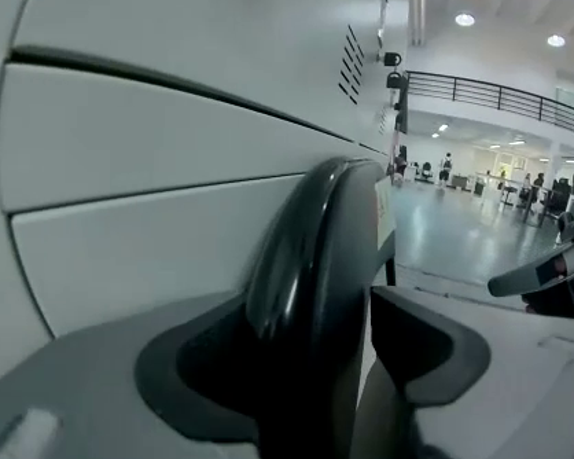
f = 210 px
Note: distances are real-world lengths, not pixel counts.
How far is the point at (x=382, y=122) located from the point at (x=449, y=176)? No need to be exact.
about 7.0 m

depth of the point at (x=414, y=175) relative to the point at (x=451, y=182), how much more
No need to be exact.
about 0.8 m

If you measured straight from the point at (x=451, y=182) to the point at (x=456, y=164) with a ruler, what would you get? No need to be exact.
about 0.6 m

